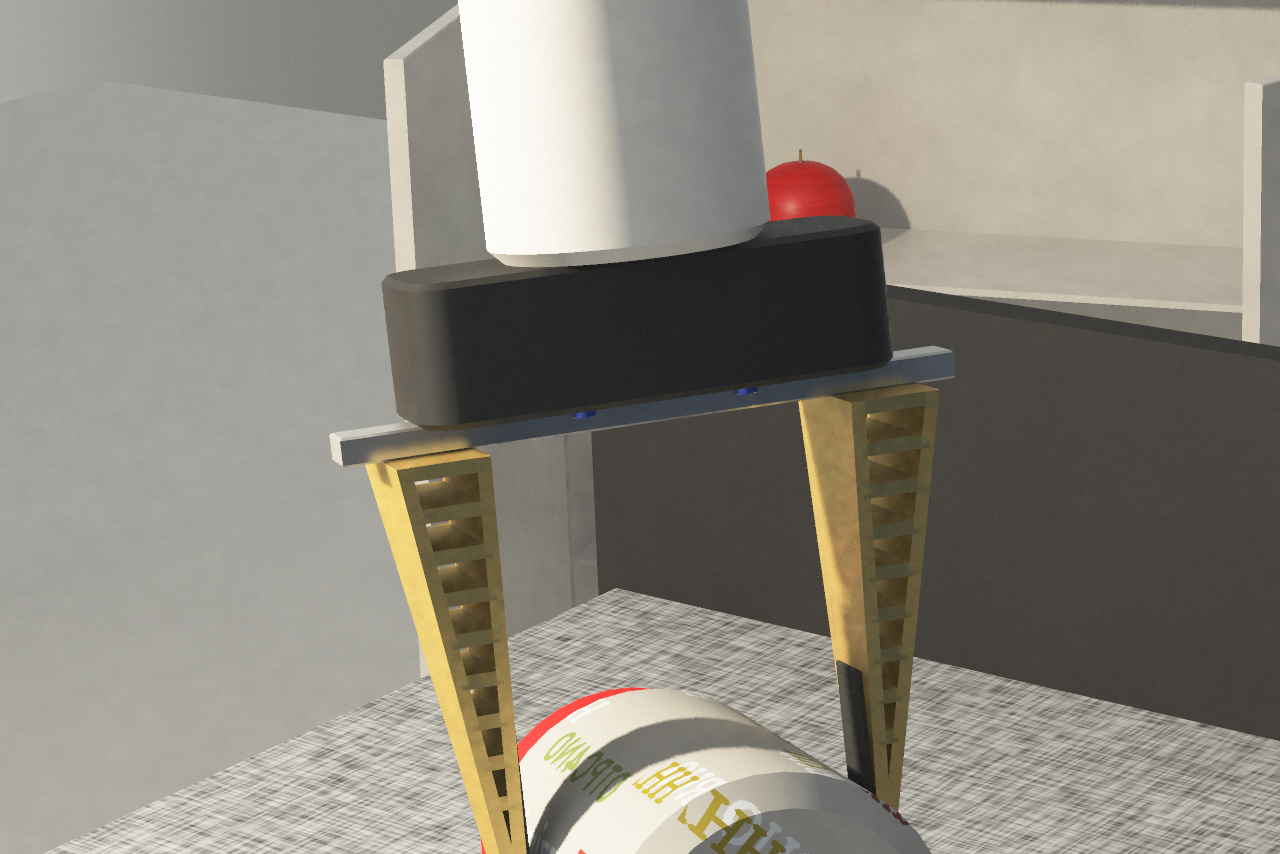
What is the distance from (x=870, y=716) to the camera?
76.9 centimetres

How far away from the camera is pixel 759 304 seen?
0.742m

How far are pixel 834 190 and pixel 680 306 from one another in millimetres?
2131

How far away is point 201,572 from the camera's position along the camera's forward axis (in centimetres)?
450.8

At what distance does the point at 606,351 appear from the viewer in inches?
28.93

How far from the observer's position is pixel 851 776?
784mm

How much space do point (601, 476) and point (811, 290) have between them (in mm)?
1160

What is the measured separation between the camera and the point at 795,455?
1819 mm

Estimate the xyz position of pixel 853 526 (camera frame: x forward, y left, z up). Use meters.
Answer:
(0.761, -0.044, -0.021)

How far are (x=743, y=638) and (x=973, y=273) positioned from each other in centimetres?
104.3

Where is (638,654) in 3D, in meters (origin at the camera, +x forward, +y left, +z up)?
(1.823, 0.001, -0.112)

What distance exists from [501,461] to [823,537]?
78.06 inches

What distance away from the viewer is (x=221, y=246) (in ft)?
19.853

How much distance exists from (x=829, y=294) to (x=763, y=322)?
15 millimetres

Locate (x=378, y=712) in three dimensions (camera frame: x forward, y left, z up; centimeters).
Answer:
(176.2, 12.5, -13.6)

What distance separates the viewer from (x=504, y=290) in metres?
0.728

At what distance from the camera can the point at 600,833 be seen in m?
0.734

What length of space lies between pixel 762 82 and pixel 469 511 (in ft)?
7.465
